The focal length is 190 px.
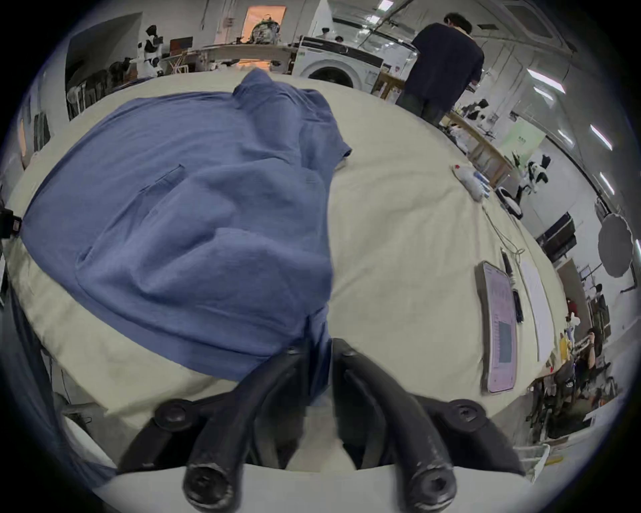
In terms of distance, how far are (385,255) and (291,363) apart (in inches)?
5.07

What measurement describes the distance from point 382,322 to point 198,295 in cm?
13.2

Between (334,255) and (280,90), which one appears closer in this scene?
(334,255)

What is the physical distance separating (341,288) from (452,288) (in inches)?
5.17

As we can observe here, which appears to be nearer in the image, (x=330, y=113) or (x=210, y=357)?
(x=210, y=357)

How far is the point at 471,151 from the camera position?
3.12m

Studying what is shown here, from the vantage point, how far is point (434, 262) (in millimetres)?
183

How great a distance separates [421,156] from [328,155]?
0.909ft

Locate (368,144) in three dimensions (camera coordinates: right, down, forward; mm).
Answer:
(86, -199, 292)

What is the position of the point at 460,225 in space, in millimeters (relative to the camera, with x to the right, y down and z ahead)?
(219, -48, 242)

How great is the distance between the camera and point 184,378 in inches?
3.26

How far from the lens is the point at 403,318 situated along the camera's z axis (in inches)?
5.52

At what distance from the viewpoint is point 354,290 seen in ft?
0.47

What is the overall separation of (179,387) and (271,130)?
28.1 centimetres

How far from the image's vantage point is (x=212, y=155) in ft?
0.59

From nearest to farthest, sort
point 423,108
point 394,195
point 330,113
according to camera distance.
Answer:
point 394,195 → point 330,113 → point 423,108

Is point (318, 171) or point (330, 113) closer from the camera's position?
point (318, 171)

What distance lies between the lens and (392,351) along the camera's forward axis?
0.408 feet

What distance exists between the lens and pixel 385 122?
1.395 feet

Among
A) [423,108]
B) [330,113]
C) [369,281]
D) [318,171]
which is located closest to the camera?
[369,281]

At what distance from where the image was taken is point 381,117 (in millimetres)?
448

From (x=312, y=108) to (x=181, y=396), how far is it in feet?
1.43

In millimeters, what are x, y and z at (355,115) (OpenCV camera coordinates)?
(89, -353, 385)
